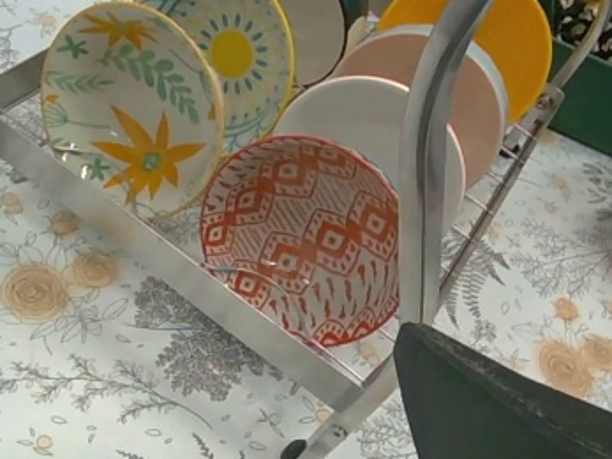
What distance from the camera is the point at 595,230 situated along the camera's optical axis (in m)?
0.628

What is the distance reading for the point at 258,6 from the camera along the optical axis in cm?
41.3

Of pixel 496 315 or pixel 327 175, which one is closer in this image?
pixel 327 175

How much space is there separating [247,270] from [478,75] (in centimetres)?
17.8

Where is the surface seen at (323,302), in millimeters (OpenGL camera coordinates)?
(9, -41, -392)

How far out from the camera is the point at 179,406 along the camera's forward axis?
1.252ft

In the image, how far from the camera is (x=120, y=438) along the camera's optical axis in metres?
0.357

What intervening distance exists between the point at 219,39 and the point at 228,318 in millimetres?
197

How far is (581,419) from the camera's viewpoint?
0.097 metres

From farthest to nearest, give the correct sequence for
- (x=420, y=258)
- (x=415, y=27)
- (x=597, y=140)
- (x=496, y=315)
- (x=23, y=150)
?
(x=597, y=140), (x=496, y=315), (x=415, y=27), (x=23, y=150), (x=420, y=258)

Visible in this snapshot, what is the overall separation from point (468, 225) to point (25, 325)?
0.351 metres

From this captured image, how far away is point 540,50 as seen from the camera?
52.1 cm

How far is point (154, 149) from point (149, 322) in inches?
4.15

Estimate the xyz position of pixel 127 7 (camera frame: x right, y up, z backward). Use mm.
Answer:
(-93, 116, -357)

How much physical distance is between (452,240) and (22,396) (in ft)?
1.120

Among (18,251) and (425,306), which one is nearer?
(425,306)

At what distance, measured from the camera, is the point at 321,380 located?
35.1 centimetres

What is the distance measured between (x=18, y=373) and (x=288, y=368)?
147mm

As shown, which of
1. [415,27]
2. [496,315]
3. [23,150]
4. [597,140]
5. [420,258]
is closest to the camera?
[420,258]

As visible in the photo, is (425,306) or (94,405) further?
(94,405)

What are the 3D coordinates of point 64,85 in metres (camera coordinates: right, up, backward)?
(-0.142, 0.085, -0.396)

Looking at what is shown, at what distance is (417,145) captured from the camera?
0.231 metres

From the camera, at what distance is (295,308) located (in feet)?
1.304
